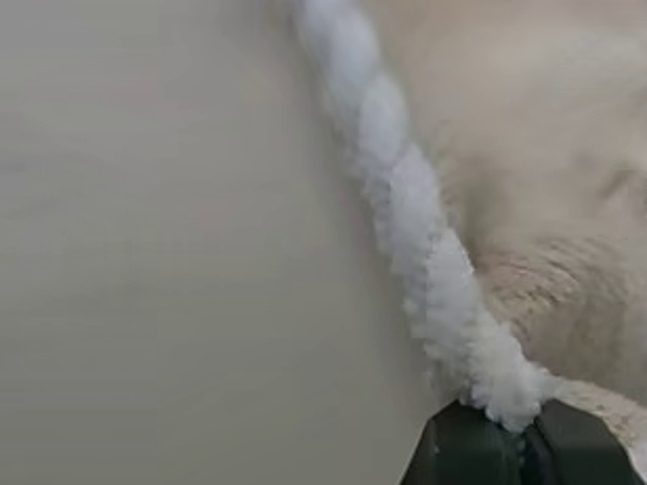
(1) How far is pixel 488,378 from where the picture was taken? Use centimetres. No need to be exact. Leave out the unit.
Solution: 8
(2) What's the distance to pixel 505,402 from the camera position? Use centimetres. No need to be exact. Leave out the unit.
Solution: 8
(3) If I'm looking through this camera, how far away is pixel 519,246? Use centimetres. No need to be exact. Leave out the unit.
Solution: 12
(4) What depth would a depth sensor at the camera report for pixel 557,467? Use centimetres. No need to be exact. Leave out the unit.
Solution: 7
